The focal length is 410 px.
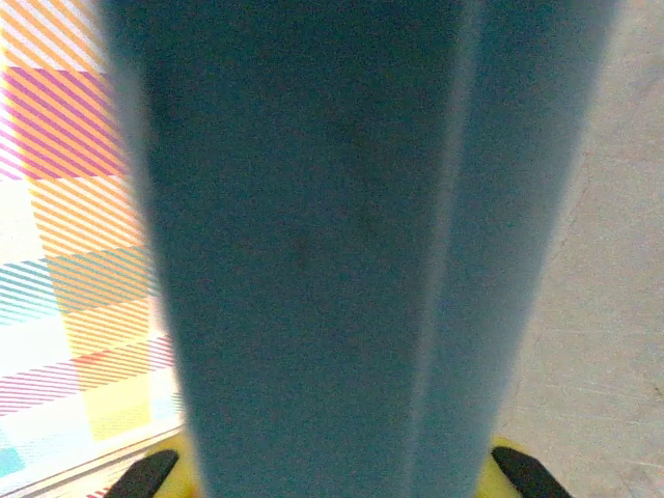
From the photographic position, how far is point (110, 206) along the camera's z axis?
1.173 ft

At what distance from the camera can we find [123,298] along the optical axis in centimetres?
44.8

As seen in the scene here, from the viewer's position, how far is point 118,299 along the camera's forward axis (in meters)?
0.445

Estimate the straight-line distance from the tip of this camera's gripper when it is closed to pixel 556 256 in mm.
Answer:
100

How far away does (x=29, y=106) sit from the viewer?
27.3 centimetres

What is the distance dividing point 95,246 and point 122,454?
51.8 cm

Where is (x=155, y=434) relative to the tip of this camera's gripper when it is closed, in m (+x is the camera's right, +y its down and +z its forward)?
(-0.316, 0.301, 0.648)

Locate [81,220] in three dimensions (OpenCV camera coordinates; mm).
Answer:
(-215, -26, 353)

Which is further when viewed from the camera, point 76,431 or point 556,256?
point 76,431

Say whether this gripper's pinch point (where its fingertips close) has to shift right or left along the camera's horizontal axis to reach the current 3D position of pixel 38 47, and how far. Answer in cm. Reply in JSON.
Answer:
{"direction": "left", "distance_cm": 18.1}

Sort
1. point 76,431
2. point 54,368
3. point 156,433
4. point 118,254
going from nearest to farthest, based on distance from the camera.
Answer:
1. point 118,254
2. point 54,368
3. point 76,431
4. point 156,433

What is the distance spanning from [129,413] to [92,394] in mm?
103

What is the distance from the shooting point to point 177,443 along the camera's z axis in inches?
2.59

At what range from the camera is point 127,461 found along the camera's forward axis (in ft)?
2.353

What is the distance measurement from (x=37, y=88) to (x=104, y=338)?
12.19 inches

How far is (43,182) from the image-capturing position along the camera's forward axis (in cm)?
31.3

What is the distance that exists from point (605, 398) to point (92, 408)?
25.29 inches

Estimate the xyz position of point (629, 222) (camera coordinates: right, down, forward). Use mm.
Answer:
(93, -9, 124)

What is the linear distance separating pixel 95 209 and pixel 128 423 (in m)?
0.465

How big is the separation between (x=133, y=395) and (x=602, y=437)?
625mm

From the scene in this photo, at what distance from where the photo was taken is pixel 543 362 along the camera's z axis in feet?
0.504

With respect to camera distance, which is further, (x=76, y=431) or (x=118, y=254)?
(x=76, y=431)

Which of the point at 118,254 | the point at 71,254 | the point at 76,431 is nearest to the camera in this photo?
the point at 71,254

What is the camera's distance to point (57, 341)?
17.62 inches

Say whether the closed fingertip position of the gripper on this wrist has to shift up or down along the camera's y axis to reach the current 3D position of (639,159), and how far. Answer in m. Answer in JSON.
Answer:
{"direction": "up", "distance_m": 0.062}

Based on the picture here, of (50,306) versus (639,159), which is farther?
(50,306)

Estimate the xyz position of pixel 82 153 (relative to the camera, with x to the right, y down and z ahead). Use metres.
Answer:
(-0.189, -0.075, 0.312)
